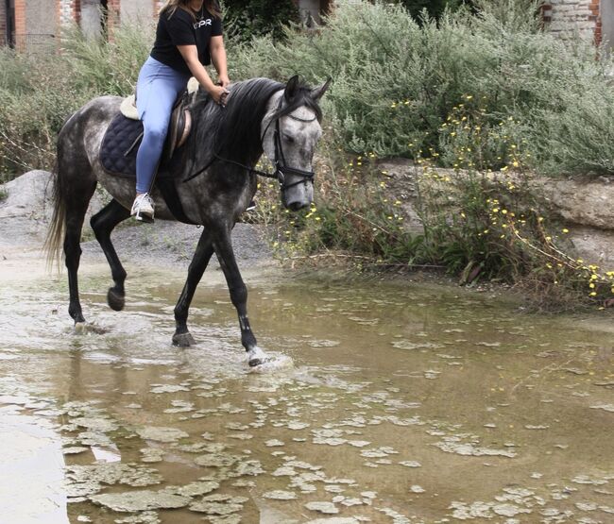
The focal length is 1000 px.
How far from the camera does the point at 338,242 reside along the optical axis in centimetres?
1028

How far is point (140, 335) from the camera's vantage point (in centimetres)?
770

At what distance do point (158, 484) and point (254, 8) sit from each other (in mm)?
16181

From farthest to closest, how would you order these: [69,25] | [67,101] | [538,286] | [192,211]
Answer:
[69,25] > [67,101] > [538,286] > [192,211]

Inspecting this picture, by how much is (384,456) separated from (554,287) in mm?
3796

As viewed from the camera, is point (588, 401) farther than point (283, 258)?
No

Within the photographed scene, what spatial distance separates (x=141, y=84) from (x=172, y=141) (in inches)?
22.5

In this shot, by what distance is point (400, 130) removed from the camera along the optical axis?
10547mm

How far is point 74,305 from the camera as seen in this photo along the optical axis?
7.85m

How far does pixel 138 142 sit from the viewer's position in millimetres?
7277

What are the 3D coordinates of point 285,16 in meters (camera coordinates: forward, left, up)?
(19.77, 0.42, 4.88)

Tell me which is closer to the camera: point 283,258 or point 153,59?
point 153,59

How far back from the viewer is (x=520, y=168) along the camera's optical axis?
29.7 ft

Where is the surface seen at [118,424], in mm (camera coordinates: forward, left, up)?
(5523, 1045, -901)

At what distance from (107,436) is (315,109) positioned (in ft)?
8.15

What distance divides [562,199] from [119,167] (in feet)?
13.2

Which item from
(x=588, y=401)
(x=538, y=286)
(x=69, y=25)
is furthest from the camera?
(x=69, y=25)

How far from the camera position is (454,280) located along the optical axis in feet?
31.3

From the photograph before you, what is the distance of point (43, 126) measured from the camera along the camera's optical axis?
45.9 feet

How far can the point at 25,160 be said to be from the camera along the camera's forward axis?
1478 centimetres

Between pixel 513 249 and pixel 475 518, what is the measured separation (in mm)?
5027

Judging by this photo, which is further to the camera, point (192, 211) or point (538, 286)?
point (538, 286)

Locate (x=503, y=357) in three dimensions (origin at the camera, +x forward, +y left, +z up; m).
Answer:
(7.02, -1.38, -0.67)
